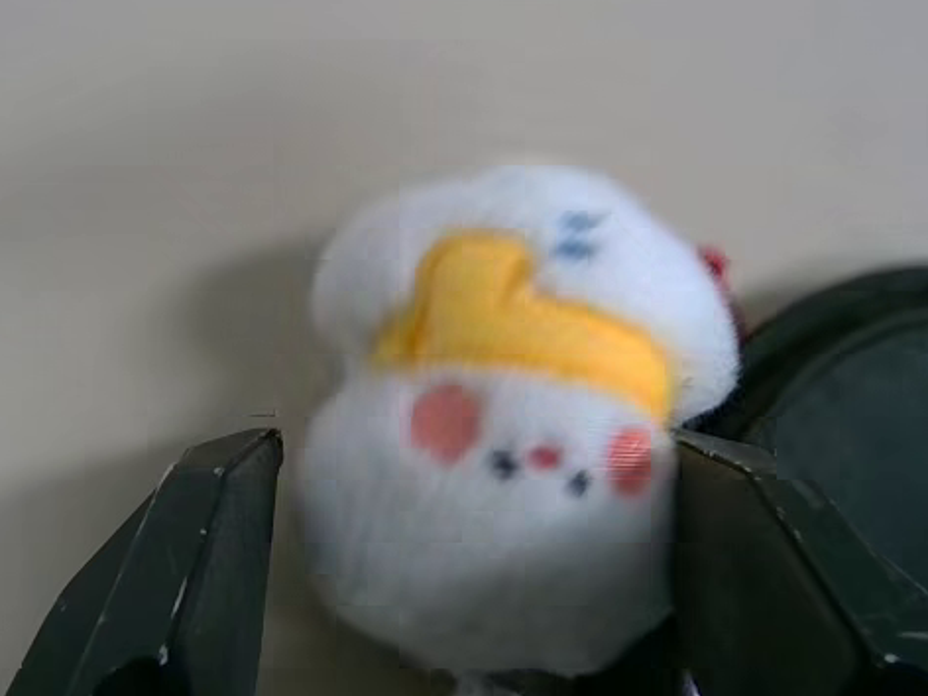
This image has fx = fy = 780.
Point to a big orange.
Not in this picture.
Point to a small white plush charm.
(506,486)
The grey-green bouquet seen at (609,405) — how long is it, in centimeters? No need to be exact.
Not visible.
